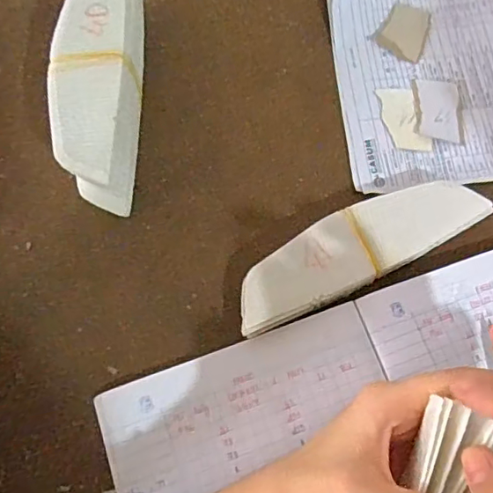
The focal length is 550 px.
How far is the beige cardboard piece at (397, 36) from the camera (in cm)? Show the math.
Endpoints: (421, 8), (392, 54)
Real size ~ 4.5 cm
Apparent size = sqrt((421 - 392)**2 + (54 - 8)**2) = 54 px
Depth = focal length * real size / apparent size = 550 * 4.5 / 54 = 45.8 cm
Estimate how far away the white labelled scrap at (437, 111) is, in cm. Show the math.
Endpoints: (437, 80), (437, 139)
Real size ~ 4.6 cm
Apparent size = 139 - 80 = 59 px
Depth = focal length * real size / apparent size = 550 * 4.6 / 59 = 42.9 cm
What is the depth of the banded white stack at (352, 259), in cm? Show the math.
Endpoints: (240, 328), (492, 202)
Real size ~ 18.8 cm
Apparent size = sqrt((492 - 240)**2 + (328 - 202)**2) = 282 px
Depth = focal length * real size / apparent size = 550 * 18.8 / 282 = 36.7 cm
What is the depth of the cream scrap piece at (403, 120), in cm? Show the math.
Endpoints: (390, 88), (415, 151)
Real size ~ 5.1 cm
Apparent size = sqrt((415 - 390)**2 + (151 - 88)**2) = 68 px
Depth = focal length * real size / apparent size = 550 * 5.1 / 68 = 41.2 cm
